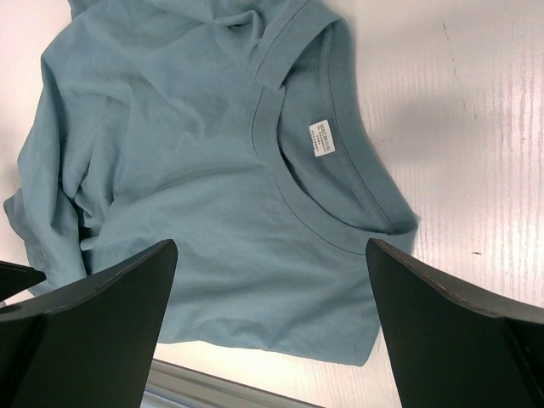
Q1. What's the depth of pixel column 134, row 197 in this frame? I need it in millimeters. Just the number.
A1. 377

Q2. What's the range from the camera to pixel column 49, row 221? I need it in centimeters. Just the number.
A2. 42.5

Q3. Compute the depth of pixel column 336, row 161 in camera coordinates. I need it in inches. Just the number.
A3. 10.2

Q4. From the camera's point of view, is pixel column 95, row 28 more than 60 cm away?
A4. no

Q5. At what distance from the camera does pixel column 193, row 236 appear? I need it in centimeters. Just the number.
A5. 35.0

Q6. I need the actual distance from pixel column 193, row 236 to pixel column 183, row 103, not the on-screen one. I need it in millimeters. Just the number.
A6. 135

